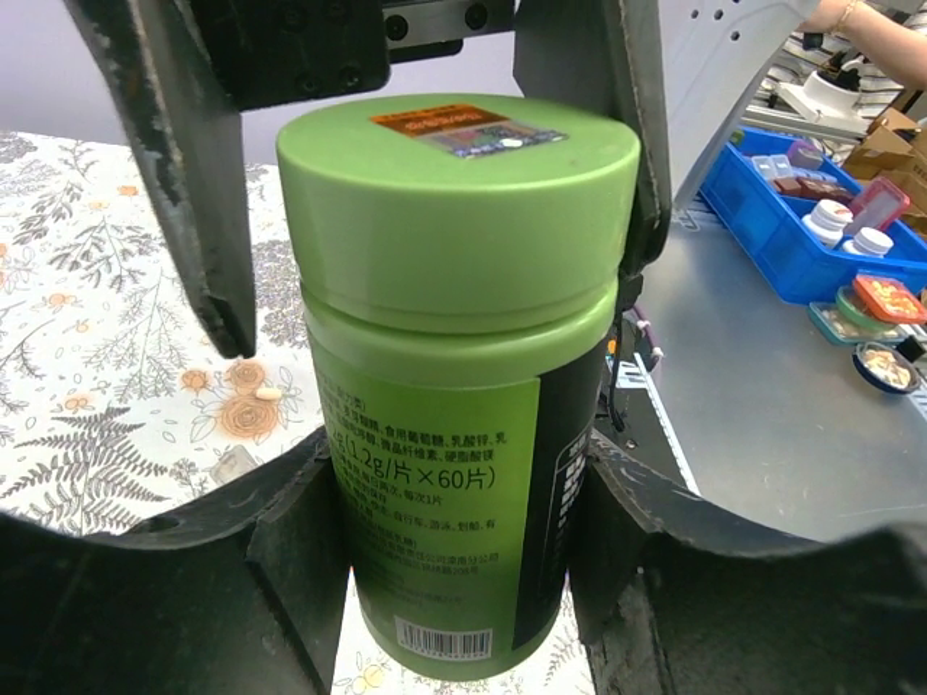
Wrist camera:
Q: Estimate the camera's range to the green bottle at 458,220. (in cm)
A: 6.0 cm
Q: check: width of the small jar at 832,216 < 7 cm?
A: Yes
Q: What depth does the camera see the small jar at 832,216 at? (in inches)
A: 26.5 in
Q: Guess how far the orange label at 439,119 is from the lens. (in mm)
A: 82 mm
